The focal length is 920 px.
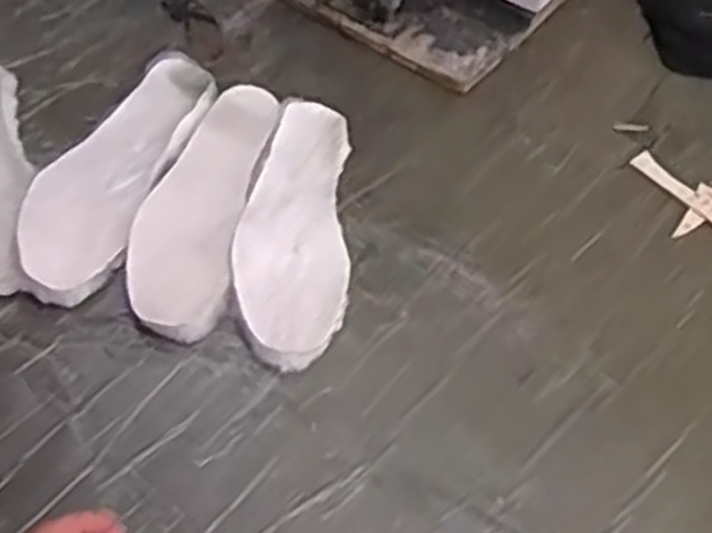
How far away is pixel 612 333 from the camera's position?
716 millimetres

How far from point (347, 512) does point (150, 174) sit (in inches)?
13.12

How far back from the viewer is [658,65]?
924 millimetres

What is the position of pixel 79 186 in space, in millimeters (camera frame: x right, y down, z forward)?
(-231, -66, 754)

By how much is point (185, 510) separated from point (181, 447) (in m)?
0.047

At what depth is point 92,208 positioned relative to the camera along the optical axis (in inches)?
29.30

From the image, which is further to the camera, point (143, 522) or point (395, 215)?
point (395, 215)

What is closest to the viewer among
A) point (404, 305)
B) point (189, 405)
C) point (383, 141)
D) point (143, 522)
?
point (143, 522)

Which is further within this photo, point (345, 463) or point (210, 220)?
point (210, 220)

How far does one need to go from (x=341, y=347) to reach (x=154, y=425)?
15.0 centimetres

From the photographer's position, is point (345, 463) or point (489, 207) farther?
point (489, 207)

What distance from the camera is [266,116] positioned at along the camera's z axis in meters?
0.832

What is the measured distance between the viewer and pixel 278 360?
67.5 centimetres

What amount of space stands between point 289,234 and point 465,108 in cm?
23.6

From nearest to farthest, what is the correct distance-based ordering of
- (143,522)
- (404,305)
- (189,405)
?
1. (143,522)
2. (189,405)
3. (404,305)

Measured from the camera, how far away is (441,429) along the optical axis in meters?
0.662

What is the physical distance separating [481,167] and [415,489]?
1.034ft

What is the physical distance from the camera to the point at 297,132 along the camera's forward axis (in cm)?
81.5

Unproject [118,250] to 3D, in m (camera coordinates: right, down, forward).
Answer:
(-0.191, -0.013, 0.731)

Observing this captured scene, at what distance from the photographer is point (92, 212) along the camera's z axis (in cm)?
74.2

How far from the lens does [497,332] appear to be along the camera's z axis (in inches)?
28.31

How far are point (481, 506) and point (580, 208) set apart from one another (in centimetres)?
29.6

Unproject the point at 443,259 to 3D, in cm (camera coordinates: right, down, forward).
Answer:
(7.3, -0.6, 76.6)
